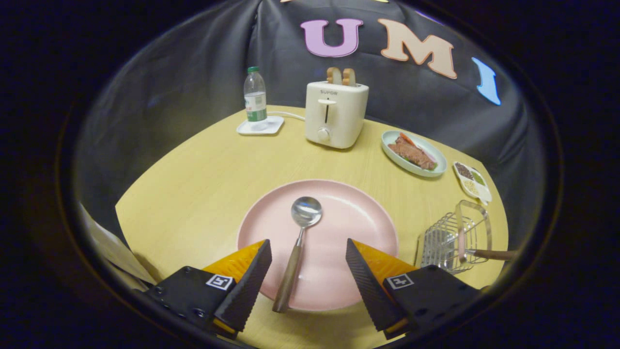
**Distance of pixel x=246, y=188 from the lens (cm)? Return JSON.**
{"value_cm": 27.7}

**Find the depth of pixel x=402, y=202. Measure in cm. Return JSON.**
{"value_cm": 26.4}

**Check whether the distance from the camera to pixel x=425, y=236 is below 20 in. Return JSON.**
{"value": true}

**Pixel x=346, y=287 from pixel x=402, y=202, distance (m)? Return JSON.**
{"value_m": 0.200}

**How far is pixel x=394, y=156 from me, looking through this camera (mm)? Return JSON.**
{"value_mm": 328}

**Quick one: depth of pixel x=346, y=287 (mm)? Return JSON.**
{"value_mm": 149}

